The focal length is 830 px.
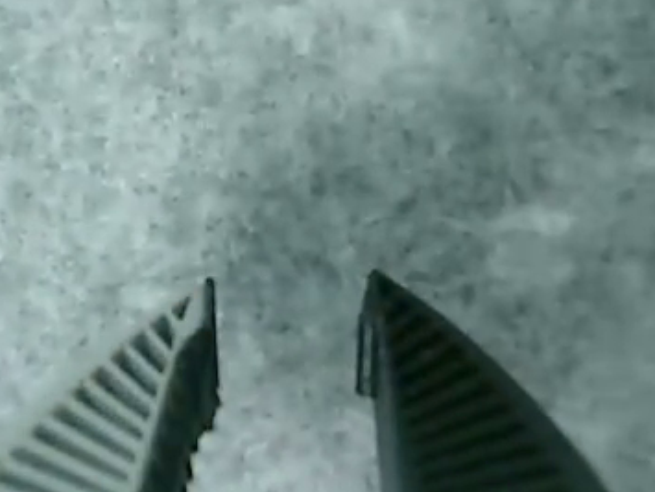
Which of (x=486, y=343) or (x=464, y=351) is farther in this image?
(x=486, y=343)

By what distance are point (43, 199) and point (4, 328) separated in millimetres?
22

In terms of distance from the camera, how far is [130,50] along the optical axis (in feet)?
0.403

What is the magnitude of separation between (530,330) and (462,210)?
0.021 m

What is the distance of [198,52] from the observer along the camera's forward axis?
122mm

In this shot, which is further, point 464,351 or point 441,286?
point 441,286

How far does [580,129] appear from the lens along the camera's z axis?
0.120 meters

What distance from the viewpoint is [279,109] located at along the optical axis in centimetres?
12.3

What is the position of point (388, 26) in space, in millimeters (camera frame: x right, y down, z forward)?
(9, -32, 119)

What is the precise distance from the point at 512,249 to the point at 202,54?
5.4 cm

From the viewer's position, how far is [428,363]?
0.105m

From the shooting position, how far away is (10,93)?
0.413 ft

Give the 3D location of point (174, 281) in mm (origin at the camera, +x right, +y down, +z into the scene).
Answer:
(-24, 5, 130)

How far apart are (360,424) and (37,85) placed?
72 millimetres

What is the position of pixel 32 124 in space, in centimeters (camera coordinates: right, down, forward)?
(-4.5, -1.9, 12.6)

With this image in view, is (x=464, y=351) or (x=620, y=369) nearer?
(x=464, y=351)

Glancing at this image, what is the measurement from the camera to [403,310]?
11.4cm

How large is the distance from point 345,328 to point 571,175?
4.0 centimetres

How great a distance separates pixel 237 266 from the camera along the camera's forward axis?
128mm

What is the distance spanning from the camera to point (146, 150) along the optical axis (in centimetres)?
12.6
